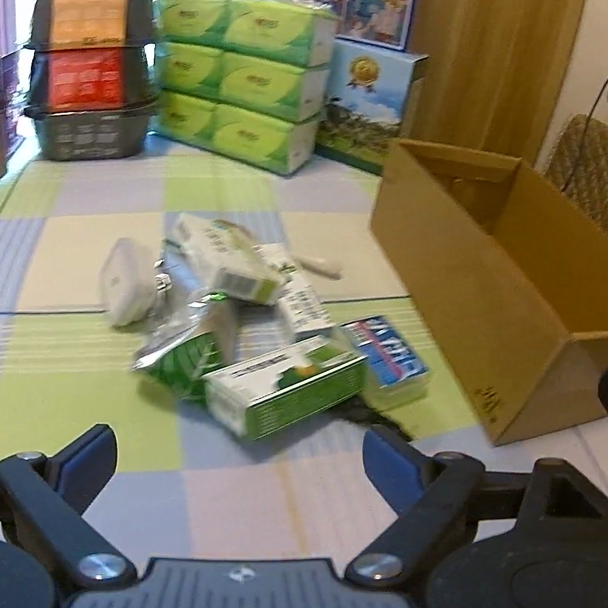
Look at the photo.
The green-and-white cardboard medicine box near column 258, row 395: how long?
[A] 1.4 centimeters
[B] 5.8 centimeters
[C] 2.8 centimeters
[D] 12.0 centimeters
D

How much distance separates the camera from the green-and-white cardboard medicine box near column 258, row 395?
[A] 30.4 centimeters
[B] 65.0 centimeters
A

From the camera's point of view, which is nearer: the brown cardboard box near column 528, row 299 or the green box near column 188, row 68?
[A] the green box
[B] the brown cardboard box
B

